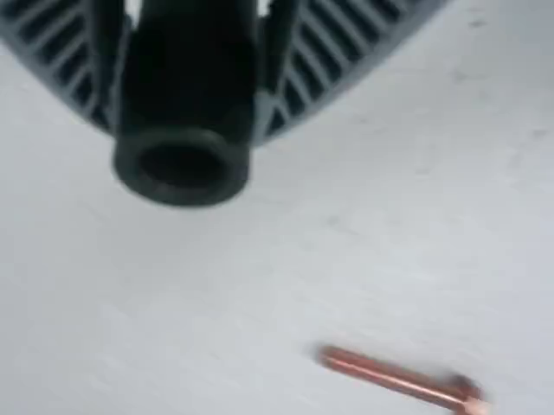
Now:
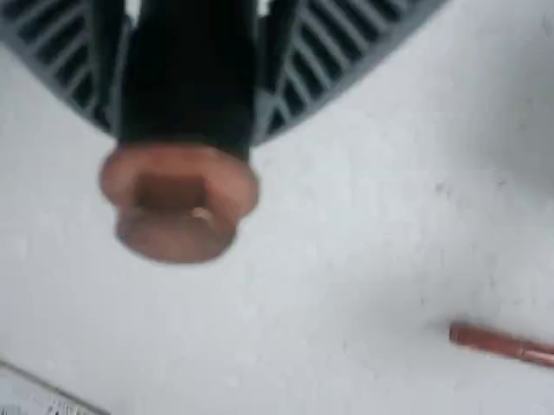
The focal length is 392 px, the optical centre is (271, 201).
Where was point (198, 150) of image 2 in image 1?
moved
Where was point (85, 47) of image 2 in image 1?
on the gripper
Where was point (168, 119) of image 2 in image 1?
on the gripper
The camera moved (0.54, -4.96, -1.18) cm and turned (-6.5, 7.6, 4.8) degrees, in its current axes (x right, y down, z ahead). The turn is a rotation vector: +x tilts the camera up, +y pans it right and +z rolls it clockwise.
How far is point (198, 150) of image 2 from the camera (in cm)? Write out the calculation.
Match in image 1: it moved, so can't triangulate
Depth by eye ≈ 9.2 cm
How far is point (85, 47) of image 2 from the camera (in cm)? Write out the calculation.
Match in image 1: it moves with the camera, so can't triangulate
Depth by eye ≈ 10.1 cm
